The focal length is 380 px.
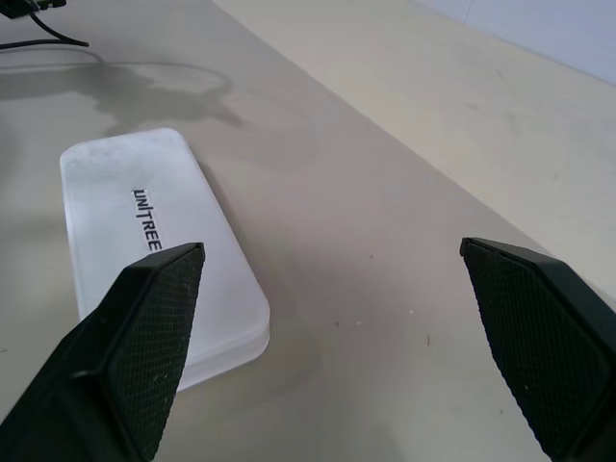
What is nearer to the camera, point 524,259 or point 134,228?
point 524,259

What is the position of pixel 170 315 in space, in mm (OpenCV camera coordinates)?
(-27, 18, 78)

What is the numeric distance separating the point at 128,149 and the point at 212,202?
3.23 inches

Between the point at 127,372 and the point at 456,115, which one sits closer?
the point at 127,372

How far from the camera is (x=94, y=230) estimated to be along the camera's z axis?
0.733ft

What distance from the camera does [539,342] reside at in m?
0.07

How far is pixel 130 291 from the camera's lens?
0.226 feet

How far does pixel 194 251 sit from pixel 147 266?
21 millimetres

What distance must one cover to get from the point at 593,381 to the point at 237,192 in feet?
0.82

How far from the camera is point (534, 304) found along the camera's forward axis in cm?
7.2

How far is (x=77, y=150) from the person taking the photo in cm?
26.8

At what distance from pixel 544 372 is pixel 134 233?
21.3 cm

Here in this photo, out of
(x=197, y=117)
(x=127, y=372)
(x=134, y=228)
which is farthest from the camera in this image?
(x=197, y=117)

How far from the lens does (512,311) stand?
3.09 inches

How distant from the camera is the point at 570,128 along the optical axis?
1.360ft

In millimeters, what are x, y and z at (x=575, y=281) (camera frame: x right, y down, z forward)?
(50, 9, 69)

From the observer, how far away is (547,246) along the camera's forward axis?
0.909 feet

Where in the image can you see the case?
(183,212)
